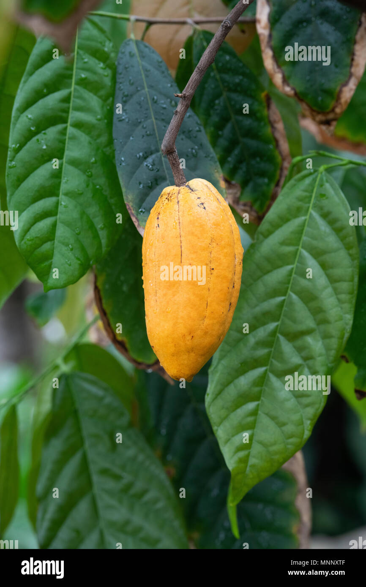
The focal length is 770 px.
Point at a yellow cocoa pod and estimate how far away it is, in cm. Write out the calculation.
Pixel: (189, 275)
Edge pixels: (184, 378), (195, 179)
Size in the image = √((195 - 184)² + (378 - 179)²) = 199 px
Actual size ≈ 14.7 cm
Distance from the camera = focal length · actual size / size in the image = 770 · 14.7 / 199 = 56.9 cm
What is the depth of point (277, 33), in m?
0.740
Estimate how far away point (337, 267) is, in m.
0.705
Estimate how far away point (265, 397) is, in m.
0.703
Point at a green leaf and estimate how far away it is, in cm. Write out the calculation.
Pixel: (284, 329)
Edge pixels: (236, 502), (326, 174)
Size in the image = √((326 - 236)² + (502 - 174)²) = 340 px
Actual size ≈ 31.3 cm
Distance from the camera = focal length · actual size / size in the image = 770 · 31.3 / 340 = 70.9 cm
